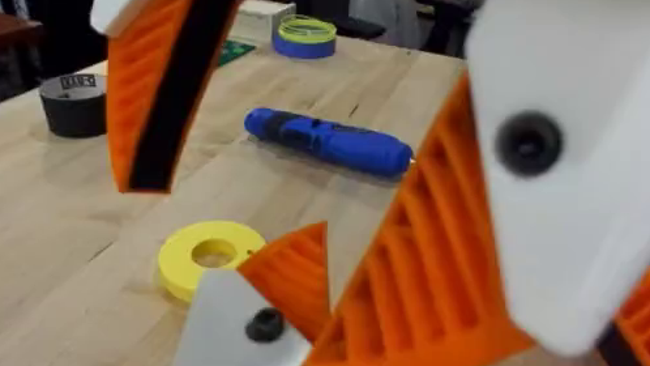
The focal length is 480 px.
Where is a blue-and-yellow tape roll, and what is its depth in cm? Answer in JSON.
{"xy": [306, 37], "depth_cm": 84.8}
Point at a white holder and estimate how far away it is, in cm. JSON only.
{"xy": [257, 24], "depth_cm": 88.9}
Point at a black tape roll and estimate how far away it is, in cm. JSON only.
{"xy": [75, 103], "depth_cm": 54.3}
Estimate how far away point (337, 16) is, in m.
1.434
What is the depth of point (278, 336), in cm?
10.1
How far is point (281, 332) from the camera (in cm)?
10.2
